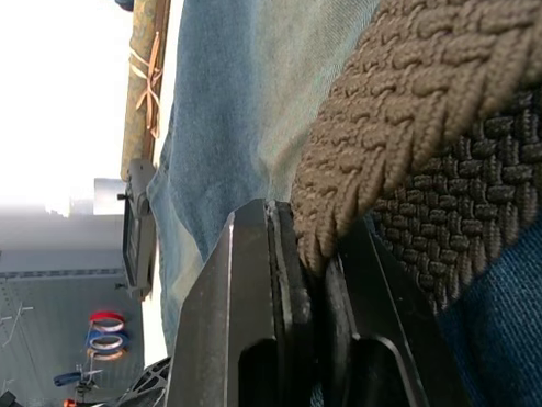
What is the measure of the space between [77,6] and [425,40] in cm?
65.6

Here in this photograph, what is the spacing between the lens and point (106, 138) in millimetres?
789

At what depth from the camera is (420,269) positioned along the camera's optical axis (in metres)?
0.09

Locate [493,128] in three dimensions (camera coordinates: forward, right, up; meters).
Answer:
(0.071, 0.037, 0.013)

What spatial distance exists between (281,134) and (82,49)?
585 mm

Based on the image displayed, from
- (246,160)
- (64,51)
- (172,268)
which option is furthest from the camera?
(64,51)

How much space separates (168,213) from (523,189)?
1.245 ft

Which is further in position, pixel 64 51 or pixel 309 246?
pixel 64 51

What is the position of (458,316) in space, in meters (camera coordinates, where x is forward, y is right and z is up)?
(0.083, 0.037, -0.022)

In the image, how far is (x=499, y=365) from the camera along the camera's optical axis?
0.260 ft

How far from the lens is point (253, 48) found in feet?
0.70

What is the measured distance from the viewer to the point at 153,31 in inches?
20.35

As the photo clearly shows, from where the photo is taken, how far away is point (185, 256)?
0.33m

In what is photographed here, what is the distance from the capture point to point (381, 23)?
0.07 m

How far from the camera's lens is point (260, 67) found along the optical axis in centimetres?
20.7

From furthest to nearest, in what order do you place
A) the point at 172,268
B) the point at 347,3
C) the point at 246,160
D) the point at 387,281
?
the point at 172,268
the point at 246,160
the point at 347,3
the point at 387,281

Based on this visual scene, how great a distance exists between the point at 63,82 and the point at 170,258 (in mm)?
438

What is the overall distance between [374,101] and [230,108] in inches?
7.05

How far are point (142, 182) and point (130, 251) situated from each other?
132 millimetres

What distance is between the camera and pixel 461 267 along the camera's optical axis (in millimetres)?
78

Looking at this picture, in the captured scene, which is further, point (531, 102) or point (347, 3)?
point (347, 3)

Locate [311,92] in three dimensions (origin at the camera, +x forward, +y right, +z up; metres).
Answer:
(0.161, 0.015, 0.042)

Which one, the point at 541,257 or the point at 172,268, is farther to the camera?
the point at 172,268
